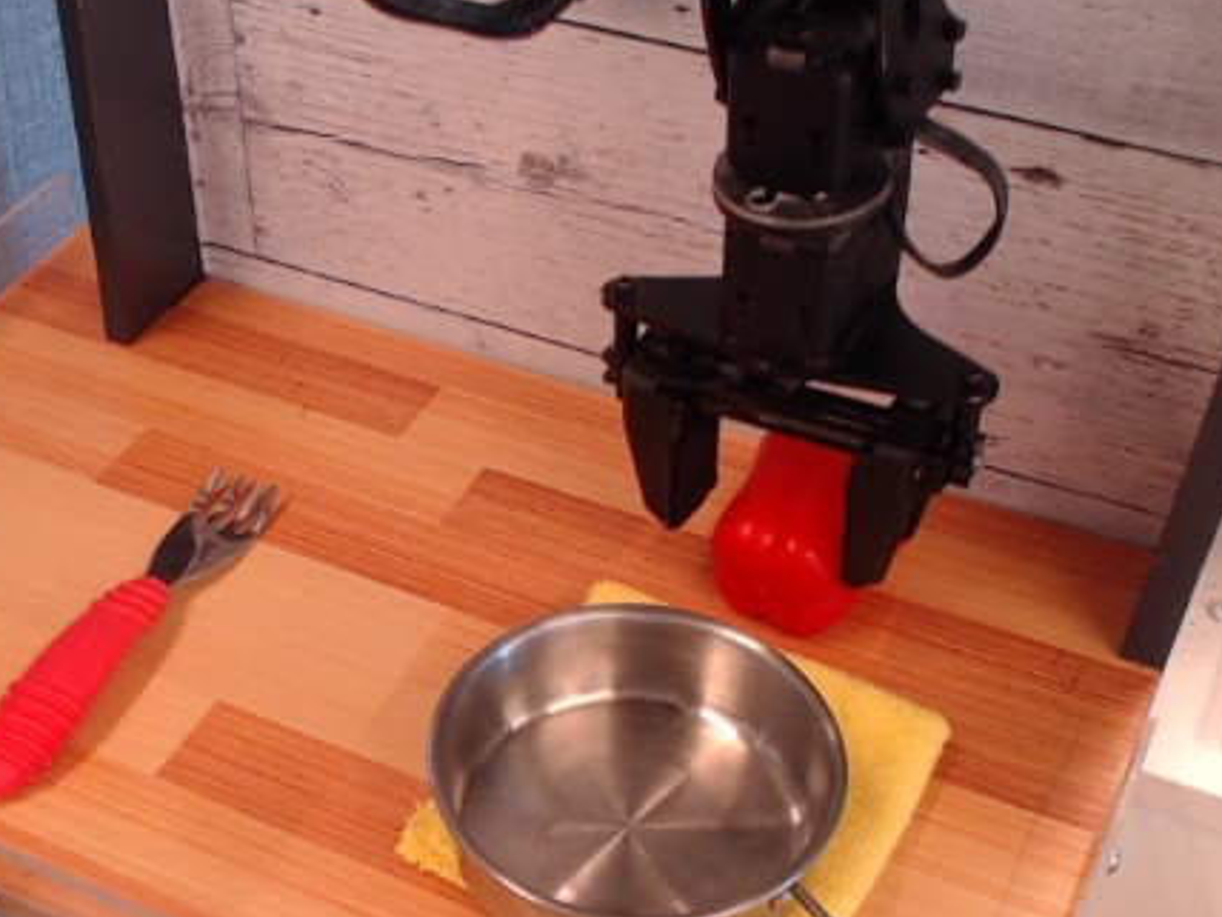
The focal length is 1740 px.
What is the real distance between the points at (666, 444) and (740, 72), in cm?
10.8
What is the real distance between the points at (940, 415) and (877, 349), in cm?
2.2
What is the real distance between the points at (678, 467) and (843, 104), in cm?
12.2
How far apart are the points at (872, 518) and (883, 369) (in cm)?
4.0
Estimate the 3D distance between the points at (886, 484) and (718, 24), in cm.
11.8
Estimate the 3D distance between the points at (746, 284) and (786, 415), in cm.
4.3
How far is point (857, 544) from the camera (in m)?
0.446
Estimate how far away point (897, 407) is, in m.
0.423
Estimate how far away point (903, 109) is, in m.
0.374
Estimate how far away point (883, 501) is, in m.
0.430
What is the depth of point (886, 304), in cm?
43.4
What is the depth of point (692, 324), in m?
0.435
